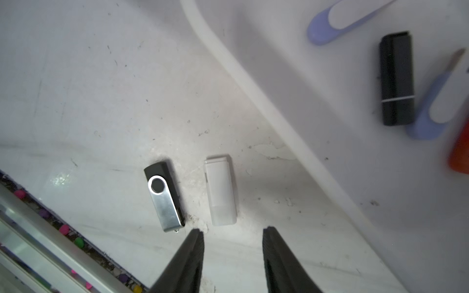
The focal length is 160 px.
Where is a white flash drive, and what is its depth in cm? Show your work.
Pixel: (217, 172)
Endpoints: (215, 158), (225, 224)
Apparent size = √((225 − 215)² + (224 − 158)²) = 67 px
Actual size ≈ 5.2 cm
Distance = focal length × actual size ÷ apparent size = 160 × 5.2 ÷ 67 = 12.4 cm
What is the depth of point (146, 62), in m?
0.134
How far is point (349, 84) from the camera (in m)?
0.120
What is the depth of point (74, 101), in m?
0.142
